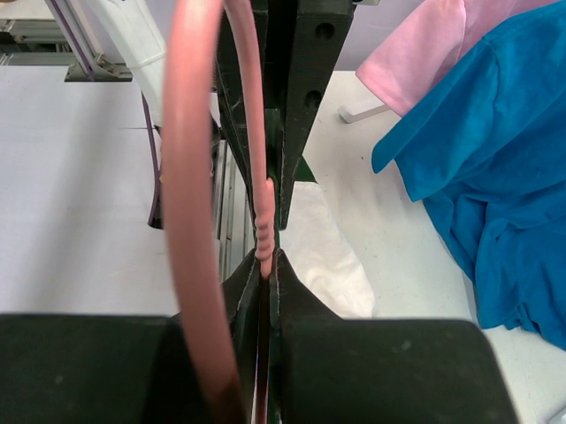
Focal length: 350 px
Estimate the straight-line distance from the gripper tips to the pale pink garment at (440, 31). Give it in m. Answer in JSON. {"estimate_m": 0.344}
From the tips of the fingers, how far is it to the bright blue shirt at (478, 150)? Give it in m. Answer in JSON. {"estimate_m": 0.401}
